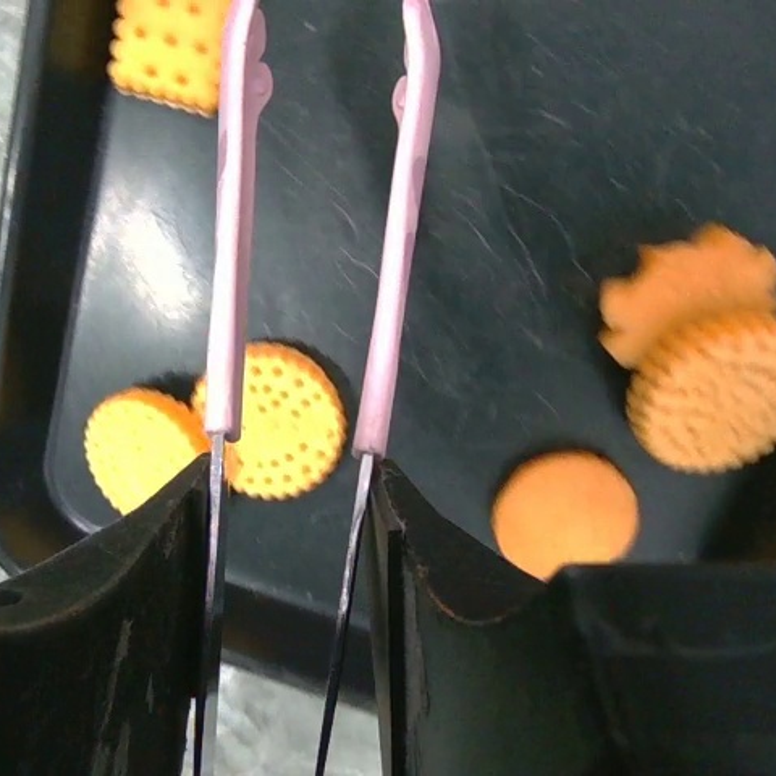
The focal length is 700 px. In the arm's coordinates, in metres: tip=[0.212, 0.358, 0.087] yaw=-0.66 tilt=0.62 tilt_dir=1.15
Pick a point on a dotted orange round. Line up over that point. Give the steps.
Dotted orange round: pixel (282, 421)
Going straight down, the gripper lands at: (345, 388)
Error right in the image: about -0.018 m
Error up in the image: about -0.009 m
Image right, in the arm's axes = (cos(yaw), sin(yaw)) = (cos(-0.66), sin(-0.66)) = (0.790, -0.613)
Image up, in the arm's axes = (-sin(yaw), cos(yaw)) = (0.613, 0.790)
Move = error right * image right + error up * image up = -0.018 * (0.790, -0.613) + (-0.009) * (0.613, 0.790) = (-0.020, 0.004) m
Goal = tip + move = (0.212, 0.358) + (-0.020, 0.004) = (0.192, 0.362) m
Distance to move = sqrt((-0.020)^2 + 0.004^2) = 0.02040 m
Lined up before moving (within 0.02 m)? 0.02040 >= 0.02, so no
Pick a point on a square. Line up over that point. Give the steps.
Square: pixel (170, 49)
Going straight down, the gripper lands at: (345, 388)
Error right in the image: about -0.046 m
Error up in the image: about 0.095 m
Image right, in the arm's axes = (cos(yaw), sin(yaw)) = (cos(-0.66), sin(-0.66)) = (0.790, -0.613)
Image up, in the arm's axes = (-sin(yaw), cos(yaw)) = (0.613, 0.790)
Move = error right * image right + error up * image up = -0.046 * (0.790, -0.613) + 0.095 * (0.613, 0.790) = (0.022, 0.103) m
Goal = tip + move = (0.212, 0.358) + (0.022, 0.103) = (0.234, 0.461) m
Distance to move = sqrt(0.022^2 + 0.103^2) = 0.105 m
Lined up before moving (within 0.02 m)? 0.105 >= 0.02, so no
